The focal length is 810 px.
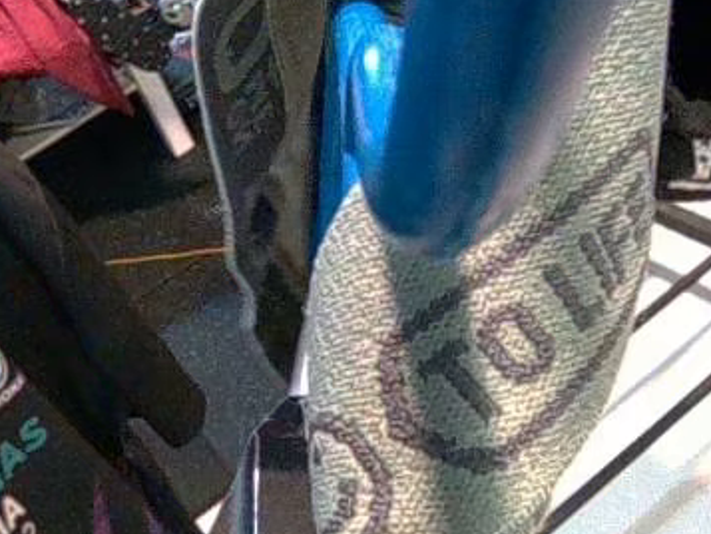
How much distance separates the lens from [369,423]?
6.2 cm

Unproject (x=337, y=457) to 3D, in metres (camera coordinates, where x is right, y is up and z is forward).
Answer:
(-0.002, -0.015, 0.063)

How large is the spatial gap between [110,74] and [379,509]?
1402 millimetres

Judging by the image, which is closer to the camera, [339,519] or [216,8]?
[339,519]

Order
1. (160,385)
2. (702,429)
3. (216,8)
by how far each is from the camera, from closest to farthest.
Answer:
(216,8) < (160,385) < (702,429)

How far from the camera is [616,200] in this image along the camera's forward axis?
0.216 ft

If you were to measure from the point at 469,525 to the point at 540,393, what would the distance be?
1.1 centimetres

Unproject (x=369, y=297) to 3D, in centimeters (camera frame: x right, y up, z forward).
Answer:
(0.1, -0.2, 6.2)

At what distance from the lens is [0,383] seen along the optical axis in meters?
0.458

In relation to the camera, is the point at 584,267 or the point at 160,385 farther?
the point at 160,385

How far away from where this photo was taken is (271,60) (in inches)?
4.47

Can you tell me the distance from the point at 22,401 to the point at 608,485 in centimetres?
71.5

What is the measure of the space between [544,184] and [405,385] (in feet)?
0.061

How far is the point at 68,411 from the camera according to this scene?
0.519m

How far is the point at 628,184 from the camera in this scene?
0.066 meters

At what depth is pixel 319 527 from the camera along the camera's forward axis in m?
0.064

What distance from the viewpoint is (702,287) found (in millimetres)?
1137

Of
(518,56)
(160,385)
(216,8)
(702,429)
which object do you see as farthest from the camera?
(702,429)

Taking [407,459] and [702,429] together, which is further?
[702,429]

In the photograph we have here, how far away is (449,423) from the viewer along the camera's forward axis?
0.061 m

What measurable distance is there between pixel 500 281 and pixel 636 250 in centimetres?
1.3

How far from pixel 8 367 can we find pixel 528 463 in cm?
46.2

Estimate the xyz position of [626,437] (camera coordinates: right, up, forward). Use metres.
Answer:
(0.320, -0.205, 1.003)
